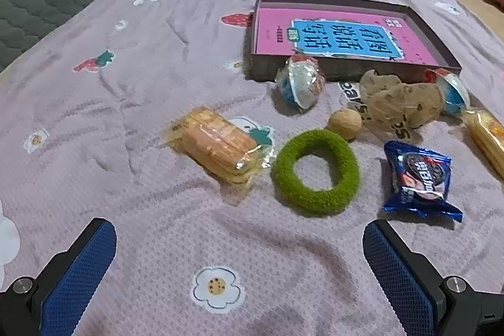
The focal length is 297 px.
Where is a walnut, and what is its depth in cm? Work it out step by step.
Location: (345, 123)
Endpoints: (331, 113), (363, 132)
Size in pixels = √((363 − 331)² + (132 − 113)²) = 37 px
Real size ≈ 3.6 cm
Distance = focal length × real size ÷ size in pixels = 297 × 3.6 ÷ 37 = 28.9 cm
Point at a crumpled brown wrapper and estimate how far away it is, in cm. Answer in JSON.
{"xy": [399, 99], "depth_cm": 25.5}
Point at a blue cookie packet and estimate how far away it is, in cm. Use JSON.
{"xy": [422, 183], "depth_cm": 20.4}
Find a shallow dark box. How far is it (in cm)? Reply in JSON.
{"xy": [347, 72], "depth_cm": 35.6}
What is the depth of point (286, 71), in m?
0.310
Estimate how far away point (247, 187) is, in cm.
24.4
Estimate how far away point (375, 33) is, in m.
0.450
